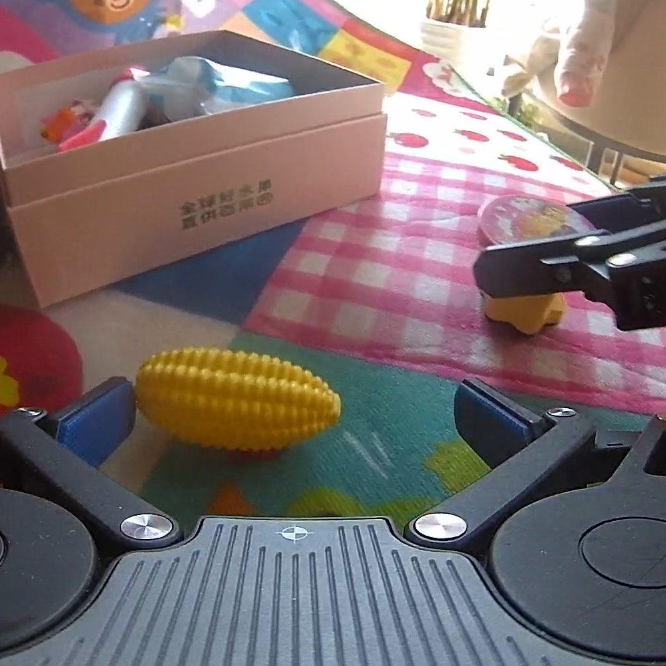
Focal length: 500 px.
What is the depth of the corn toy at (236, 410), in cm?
14.5
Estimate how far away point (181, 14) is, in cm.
45.4
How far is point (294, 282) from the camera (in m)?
0.228
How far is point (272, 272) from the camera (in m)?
0.233
